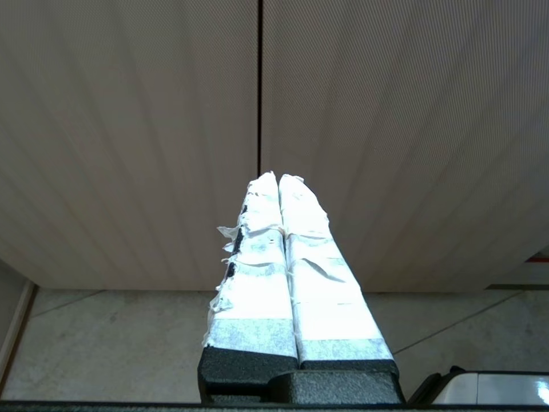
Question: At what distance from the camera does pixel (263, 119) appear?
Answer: ~0.31 metres.

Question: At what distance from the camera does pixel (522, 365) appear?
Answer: ~0.65 metres.

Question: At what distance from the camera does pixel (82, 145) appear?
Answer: ~0.32 metres.

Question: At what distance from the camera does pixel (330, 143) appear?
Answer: ~0.33 metres.

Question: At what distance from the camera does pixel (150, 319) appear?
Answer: ~0.60 metres.

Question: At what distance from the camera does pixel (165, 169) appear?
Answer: ~0.35 metres.

